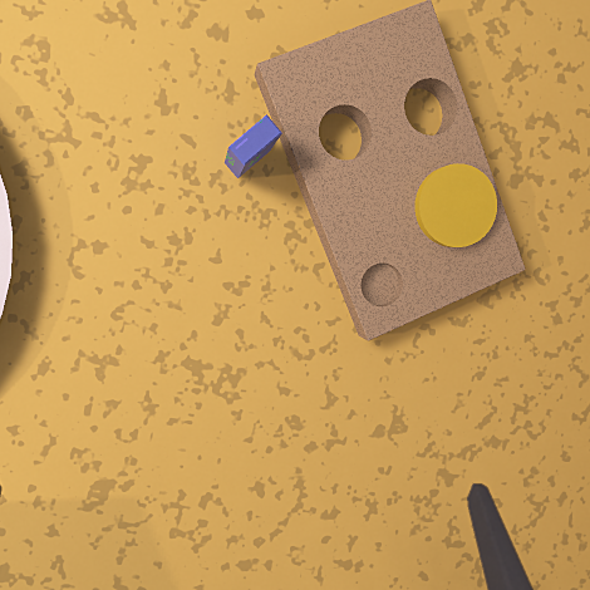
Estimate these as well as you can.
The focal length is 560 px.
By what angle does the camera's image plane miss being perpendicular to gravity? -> 11°
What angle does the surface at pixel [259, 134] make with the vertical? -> 90°
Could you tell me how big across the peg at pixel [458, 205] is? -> 5 cm
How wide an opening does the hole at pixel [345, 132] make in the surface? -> 3 cm
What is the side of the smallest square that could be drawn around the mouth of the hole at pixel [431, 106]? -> 3 cm
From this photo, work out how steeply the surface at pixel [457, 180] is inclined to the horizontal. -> 0°
